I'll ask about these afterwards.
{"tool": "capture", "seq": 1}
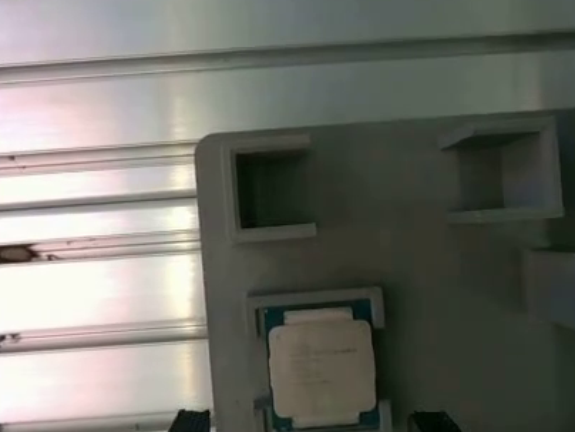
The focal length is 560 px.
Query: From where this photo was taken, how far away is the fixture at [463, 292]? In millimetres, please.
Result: Approximately 249 mm
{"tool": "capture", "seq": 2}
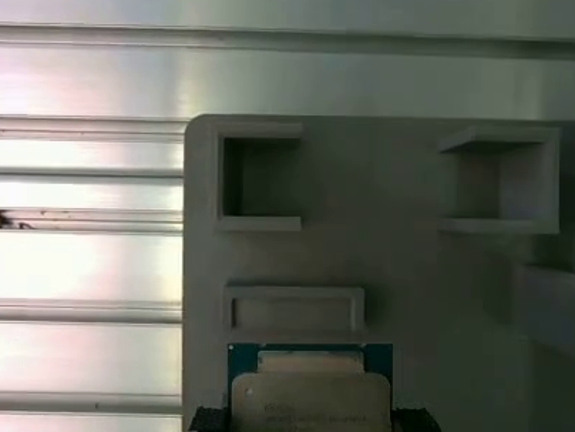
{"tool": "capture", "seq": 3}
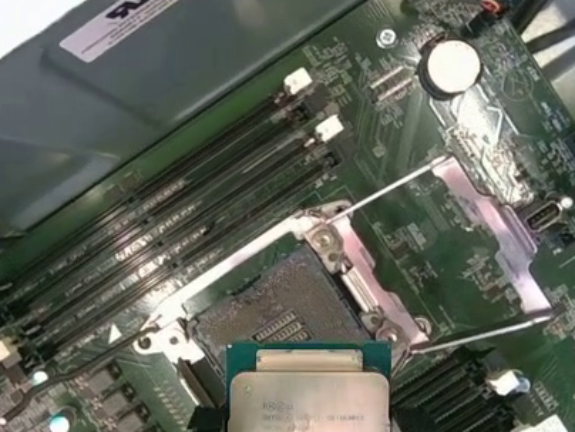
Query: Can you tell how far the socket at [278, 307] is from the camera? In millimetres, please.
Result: Approximately 222 mm
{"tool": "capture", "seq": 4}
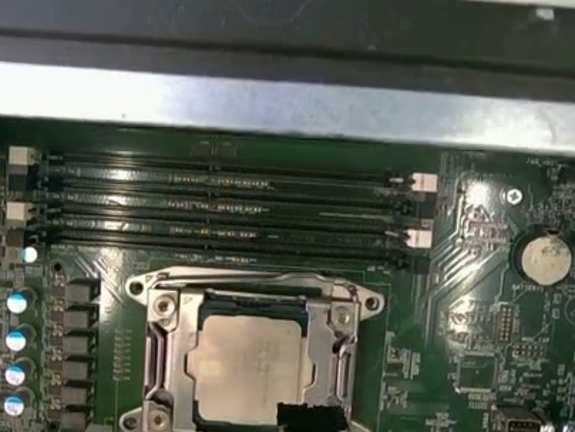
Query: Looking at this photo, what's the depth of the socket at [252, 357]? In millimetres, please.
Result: Approximately 222 mm
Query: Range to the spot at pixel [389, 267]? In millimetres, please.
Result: Approximately 228 mm
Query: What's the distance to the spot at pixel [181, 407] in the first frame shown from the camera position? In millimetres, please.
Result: Approximately 250 mm
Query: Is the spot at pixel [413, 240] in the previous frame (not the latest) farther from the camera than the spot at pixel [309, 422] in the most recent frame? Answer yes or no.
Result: Yes
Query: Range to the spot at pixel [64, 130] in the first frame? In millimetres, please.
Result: Approximately 248 mm
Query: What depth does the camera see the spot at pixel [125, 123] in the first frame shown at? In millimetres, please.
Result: Approximately 249 mm
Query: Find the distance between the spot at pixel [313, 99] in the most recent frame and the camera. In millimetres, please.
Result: Approximately 74 mm
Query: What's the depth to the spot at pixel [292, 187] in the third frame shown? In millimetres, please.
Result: Approximately 219 mm
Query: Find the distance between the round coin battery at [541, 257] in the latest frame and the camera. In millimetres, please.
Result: Approximately 224 mm
